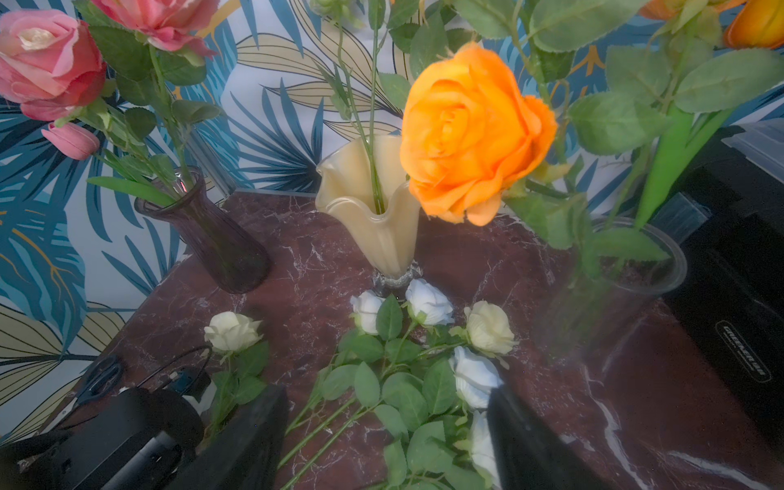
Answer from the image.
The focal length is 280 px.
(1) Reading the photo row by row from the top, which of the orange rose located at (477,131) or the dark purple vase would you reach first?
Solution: the orange rose
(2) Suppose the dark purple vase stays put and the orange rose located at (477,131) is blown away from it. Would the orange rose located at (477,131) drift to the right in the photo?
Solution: yes
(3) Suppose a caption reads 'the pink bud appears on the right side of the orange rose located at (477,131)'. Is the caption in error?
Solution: yes
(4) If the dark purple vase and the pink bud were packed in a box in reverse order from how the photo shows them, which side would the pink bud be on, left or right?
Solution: right
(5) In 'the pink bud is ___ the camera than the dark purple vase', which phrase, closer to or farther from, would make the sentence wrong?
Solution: farther from
